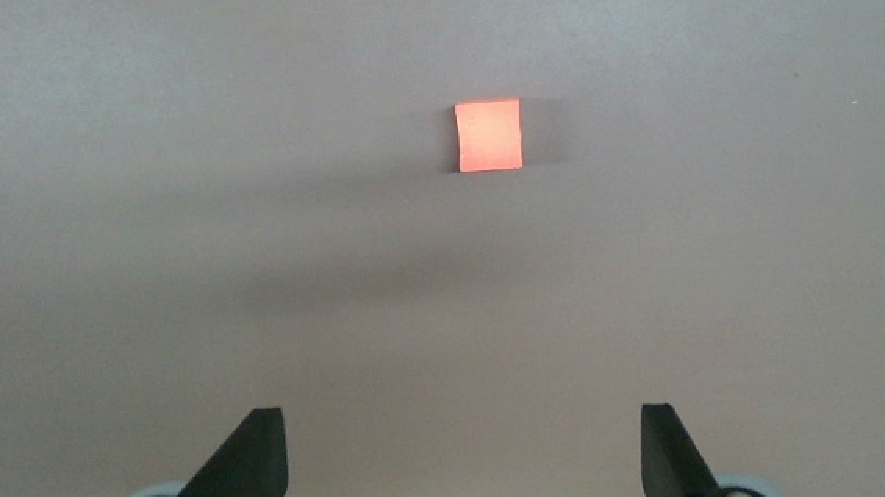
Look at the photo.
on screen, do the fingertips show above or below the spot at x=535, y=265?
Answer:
In the image, the fingertips are below the spot at x=535, y=265.
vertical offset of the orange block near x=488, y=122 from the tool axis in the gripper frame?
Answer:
You'd move 8.0 centimeters up.
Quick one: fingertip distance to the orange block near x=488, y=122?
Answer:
41.4 centimeters from the fingertips.
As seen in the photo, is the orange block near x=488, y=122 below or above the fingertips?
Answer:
In the photo, the orange block near x=488, y=122 is above the fingertips.
